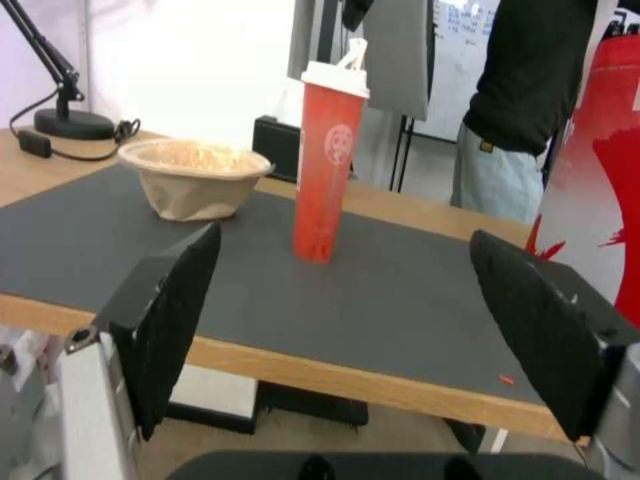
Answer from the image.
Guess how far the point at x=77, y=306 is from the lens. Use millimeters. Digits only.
289
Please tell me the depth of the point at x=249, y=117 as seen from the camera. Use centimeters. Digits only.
90.6
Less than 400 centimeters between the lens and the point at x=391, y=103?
Yep.
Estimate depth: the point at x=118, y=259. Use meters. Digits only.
0.359
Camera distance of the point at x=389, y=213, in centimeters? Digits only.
73.1
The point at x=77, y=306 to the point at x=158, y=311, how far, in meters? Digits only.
0.270
